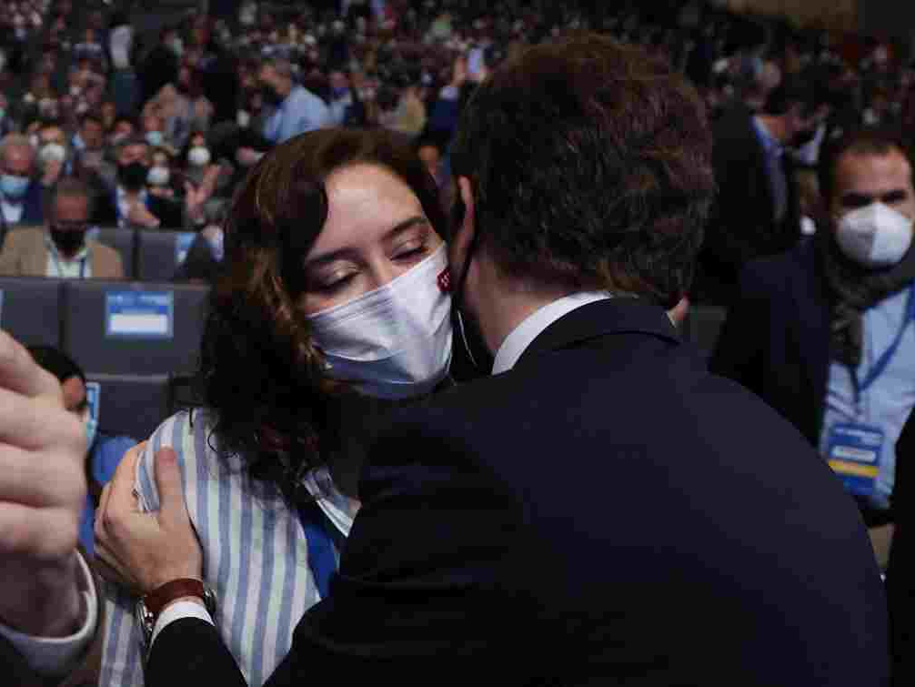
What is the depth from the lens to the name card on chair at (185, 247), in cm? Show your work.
Opposite edges: (181, 232), (181, 265)
Real size across the line of sight ≈ 20.1 cm
Size in pixels = 265 - 232 = 33 px
Focal length ≈ 1230 px
Depth = focal length × real size / size in pixels = 1230 × 20.1 / 33 = 749.2 cm
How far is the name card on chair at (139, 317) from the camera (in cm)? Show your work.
Opposite edges: (105, 314), (173, 314)
Real size across the line of sight ≈ 31.2 cm
Size in pixels = 173 - 105 = 68 px
Depth = focal length × real size / size in pixels = 1230 × 31.2 / 68 = 564.4 cm
